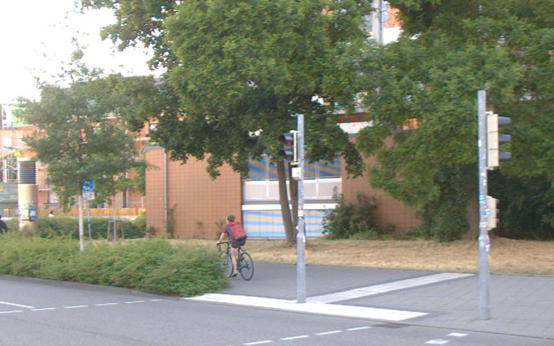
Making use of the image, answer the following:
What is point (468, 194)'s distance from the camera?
2693 cm

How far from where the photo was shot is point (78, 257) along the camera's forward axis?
22.5 meters

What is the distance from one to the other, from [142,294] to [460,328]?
8396 millimetres

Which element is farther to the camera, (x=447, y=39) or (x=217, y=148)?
(x=217, y=148)

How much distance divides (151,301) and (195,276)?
168 cm

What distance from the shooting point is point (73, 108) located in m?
21.8

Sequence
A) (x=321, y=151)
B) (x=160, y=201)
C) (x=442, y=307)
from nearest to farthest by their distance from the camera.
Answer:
(x=442, y=307) → (x=321, y=151) → (x=160, y=201)

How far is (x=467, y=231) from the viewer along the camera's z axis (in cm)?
2694

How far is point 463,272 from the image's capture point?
19.6 m

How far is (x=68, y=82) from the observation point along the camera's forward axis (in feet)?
72.8

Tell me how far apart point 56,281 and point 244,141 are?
8462 mm

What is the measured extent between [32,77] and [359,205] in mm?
20005

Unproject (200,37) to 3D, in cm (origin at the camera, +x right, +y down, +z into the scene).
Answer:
(-203, -341, 2202)

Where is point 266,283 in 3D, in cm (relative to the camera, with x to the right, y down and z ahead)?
(-24, 250, 1948)

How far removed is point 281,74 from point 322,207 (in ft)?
63.9

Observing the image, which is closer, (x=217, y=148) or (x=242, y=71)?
(x=242, y=71)

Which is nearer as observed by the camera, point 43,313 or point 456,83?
point 43,313

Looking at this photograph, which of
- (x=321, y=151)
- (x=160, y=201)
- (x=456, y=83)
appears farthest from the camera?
(x=160, y=201)

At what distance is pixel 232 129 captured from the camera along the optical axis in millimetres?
28014

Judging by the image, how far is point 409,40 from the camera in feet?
72.6

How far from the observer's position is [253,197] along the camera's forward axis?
42.5 meters

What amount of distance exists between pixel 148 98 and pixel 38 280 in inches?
281

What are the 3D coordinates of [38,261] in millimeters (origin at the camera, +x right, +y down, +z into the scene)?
(-6617, 2345, 22685)
